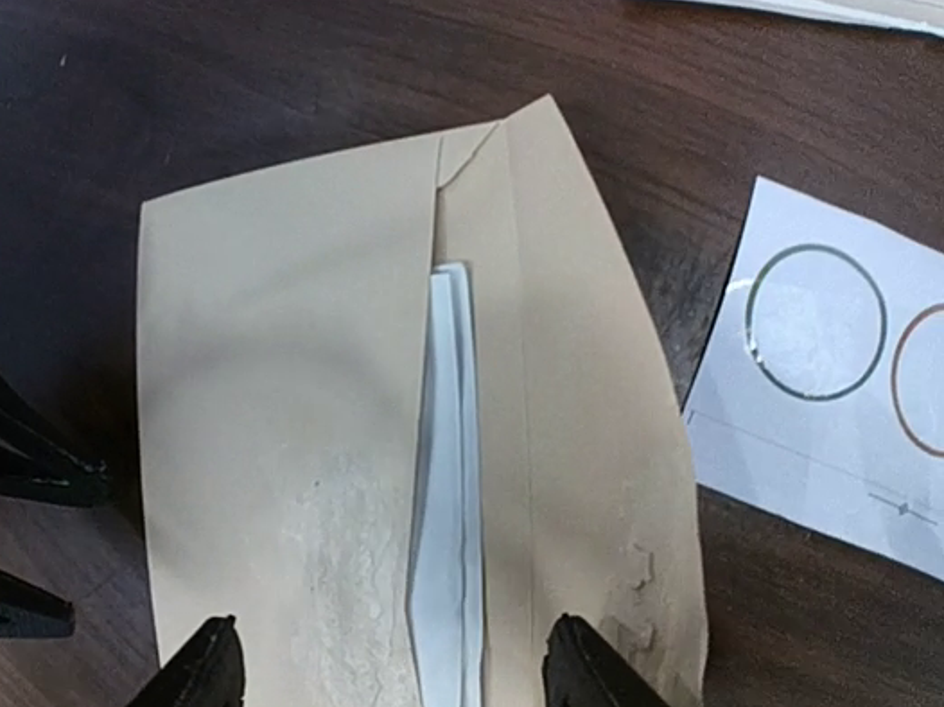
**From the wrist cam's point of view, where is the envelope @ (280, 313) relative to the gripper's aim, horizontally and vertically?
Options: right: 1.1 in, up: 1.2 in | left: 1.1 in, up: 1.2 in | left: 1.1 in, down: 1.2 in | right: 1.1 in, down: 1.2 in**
left: 1.1 in, up: 1.2 in

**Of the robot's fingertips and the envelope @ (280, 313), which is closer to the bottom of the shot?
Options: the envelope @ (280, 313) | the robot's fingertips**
the robot's fingertips

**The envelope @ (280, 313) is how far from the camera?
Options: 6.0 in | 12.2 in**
6.0 in

